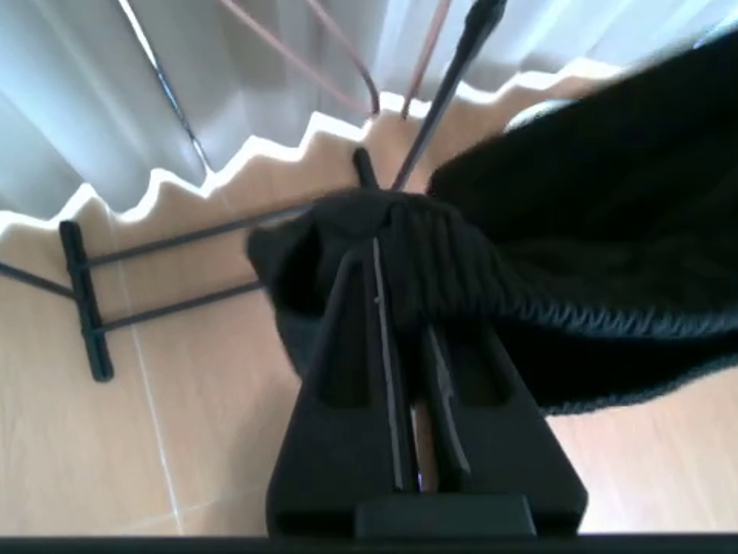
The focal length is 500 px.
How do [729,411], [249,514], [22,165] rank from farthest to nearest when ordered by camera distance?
[729,411] > [249,514] > [22,165]

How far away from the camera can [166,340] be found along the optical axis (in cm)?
122.8

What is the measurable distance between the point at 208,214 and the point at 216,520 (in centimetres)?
75.2

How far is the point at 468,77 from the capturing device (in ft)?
4.372

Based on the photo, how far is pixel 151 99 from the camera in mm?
905

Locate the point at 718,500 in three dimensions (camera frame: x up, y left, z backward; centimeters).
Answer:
(-58.6, -91.4, -131.9)

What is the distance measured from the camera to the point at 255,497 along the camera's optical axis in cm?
118.9

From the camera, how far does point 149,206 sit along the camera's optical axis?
1280mm

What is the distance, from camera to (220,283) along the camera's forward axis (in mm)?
1268

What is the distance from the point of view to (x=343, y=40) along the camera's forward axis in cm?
99.2

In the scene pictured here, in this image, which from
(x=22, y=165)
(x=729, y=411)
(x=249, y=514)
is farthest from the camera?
(x=729, y=411)

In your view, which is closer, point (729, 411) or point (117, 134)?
point (117, 134)

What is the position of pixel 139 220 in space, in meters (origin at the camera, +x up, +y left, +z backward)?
(0.146, 0.592, -1.271)

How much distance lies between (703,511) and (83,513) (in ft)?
5.056

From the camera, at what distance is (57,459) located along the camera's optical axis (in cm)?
115.0

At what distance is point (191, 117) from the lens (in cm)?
101.1

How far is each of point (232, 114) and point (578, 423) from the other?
1.153 m

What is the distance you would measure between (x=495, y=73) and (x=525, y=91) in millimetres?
220

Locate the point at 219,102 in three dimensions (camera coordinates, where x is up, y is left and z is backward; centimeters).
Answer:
(36.8, 31.6, -104.3)

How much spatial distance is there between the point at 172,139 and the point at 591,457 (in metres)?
1.271

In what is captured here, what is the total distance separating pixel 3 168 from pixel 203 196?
1.435 ft

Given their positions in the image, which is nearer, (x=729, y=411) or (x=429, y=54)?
(x=429, y=54)

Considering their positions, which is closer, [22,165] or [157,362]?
[22,165]
